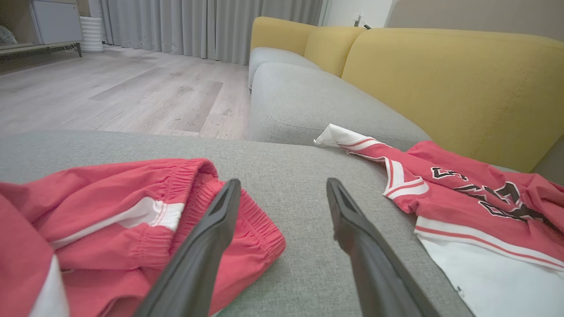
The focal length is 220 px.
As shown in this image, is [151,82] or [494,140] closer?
[494,140]

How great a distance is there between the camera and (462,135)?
2.077 feet

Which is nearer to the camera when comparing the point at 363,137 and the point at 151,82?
the point at 363,137

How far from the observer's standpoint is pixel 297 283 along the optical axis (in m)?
0.151

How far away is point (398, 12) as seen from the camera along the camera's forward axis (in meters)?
1.433

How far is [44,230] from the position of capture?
0.386 feet

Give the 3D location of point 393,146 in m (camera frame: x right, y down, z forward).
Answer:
(0.320, -0.063, 0.616)

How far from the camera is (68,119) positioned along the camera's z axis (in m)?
1.008

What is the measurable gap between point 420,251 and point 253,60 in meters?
1.895

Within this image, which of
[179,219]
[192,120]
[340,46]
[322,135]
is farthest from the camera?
[340,46]

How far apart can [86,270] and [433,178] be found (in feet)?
1.230

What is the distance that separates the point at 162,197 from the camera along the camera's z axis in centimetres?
14.8

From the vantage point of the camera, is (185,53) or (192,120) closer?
(192,120)

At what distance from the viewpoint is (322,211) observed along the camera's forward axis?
21.5cm

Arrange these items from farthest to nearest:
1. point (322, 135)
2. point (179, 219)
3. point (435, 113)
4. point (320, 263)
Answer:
point (435, 113) > point (322, 135) > point (320, 263) > point (179, 219)

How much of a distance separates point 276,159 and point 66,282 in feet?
0.768

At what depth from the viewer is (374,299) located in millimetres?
59

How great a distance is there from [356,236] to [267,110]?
0.589 metres

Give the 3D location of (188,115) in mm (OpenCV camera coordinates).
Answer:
(-569, -320, 1293)

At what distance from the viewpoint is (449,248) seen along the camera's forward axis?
0.196 meters

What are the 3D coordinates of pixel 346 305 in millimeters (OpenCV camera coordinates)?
(43, 93, 144)

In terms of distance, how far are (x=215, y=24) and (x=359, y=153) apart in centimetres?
341.0

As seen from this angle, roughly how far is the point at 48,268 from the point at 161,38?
12.171ft
